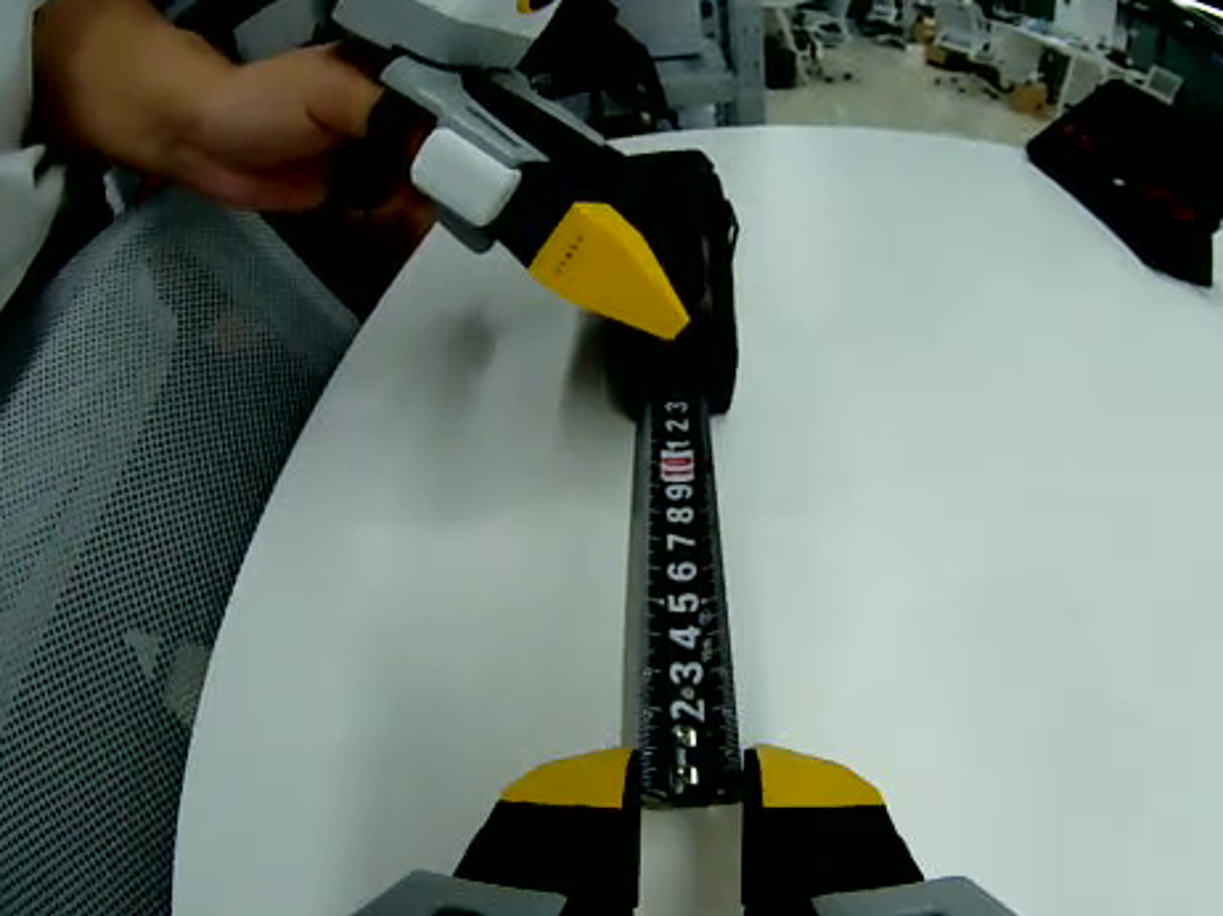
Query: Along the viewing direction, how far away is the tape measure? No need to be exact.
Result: 12 cm
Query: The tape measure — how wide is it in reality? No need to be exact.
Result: 2 cm
